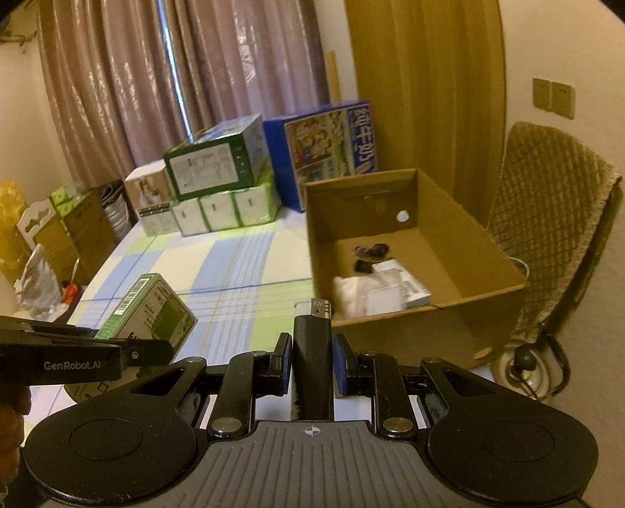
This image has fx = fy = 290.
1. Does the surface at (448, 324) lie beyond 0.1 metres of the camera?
yes
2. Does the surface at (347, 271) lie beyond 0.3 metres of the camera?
yes
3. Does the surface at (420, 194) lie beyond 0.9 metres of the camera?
no
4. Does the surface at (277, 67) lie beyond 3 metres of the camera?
no
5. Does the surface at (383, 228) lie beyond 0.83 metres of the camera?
no
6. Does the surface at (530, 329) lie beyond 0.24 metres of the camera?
yes
